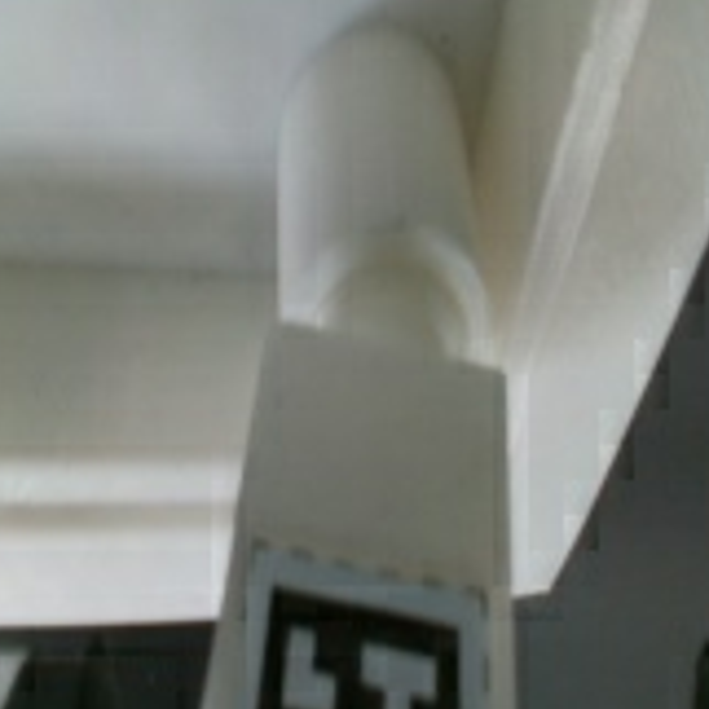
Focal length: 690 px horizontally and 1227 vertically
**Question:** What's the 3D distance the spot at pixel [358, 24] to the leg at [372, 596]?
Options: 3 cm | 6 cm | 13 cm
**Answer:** 6 cm

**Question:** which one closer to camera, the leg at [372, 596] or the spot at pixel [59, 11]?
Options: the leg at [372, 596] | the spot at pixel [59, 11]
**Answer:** the leg at [372, 596]

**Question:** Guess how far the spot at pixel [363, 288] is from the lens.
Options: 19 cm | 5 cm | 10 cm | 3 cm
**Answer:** 10 cm

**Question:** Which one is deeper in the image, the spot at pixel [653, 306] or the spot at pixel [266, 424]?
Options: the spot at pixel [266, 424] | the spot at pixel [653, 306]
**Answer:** the spot at pixel [653, 306]

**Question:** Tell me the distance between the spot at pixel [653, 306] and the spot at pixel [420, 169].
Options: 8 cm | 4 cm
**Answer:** 4 cm

